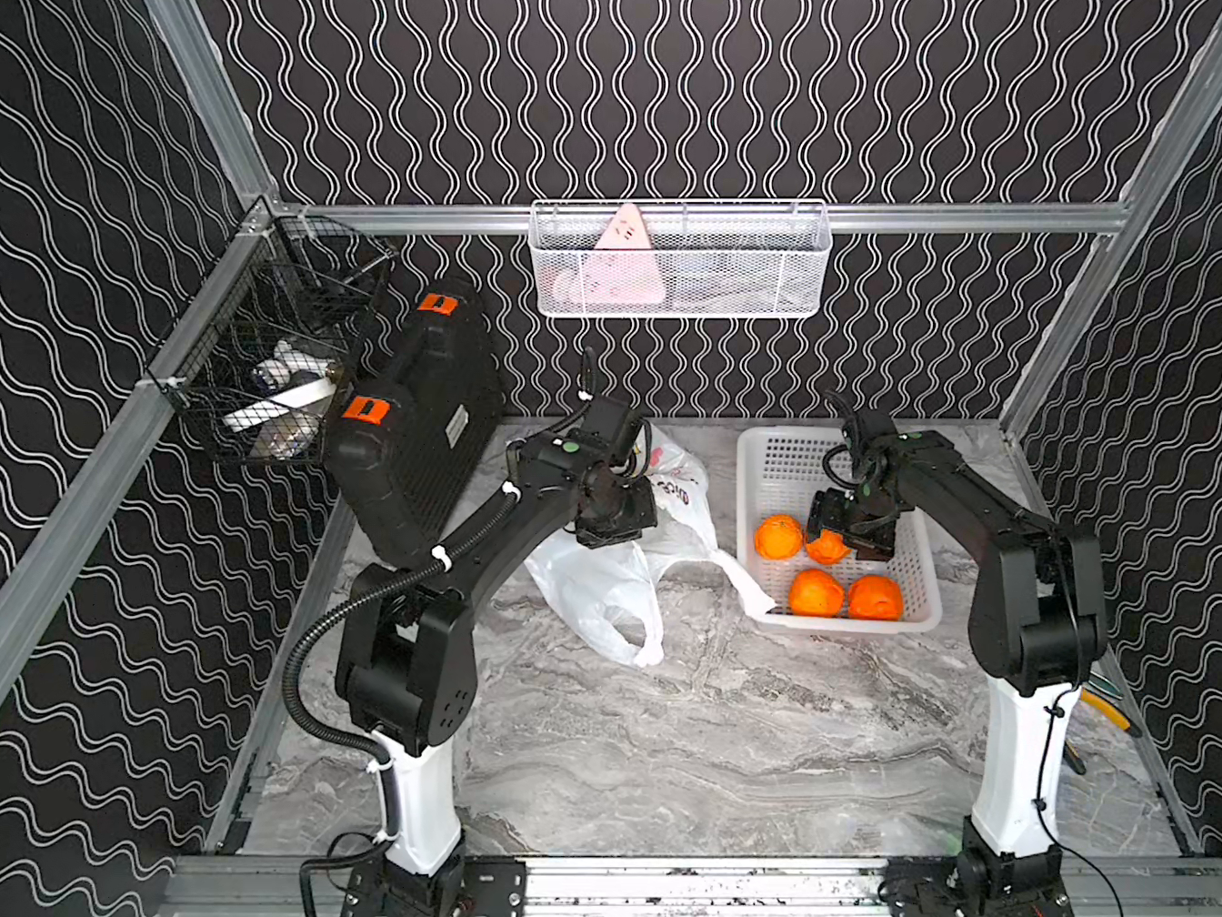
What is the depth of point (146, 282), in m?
0.731
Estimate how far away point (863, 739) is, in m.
0.878
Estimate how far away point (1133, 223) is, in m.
0.939
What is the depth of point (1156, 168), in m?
0.881
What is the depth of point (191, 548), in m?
0.803
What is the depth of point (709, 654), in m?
0.951
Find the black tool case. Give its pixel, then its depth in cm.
(405, 450), 89.8 cm
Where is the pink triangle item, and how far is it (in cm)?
(623, 268), 88.0 cm
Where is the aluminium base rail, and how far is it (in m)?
(565, 901), 0.771 m
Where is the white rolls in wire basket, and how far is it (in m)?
(295, 387), 0.764 m
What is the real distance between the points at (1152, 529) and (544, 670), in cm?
84.3
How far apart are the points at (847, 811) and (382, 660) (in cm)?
59.8
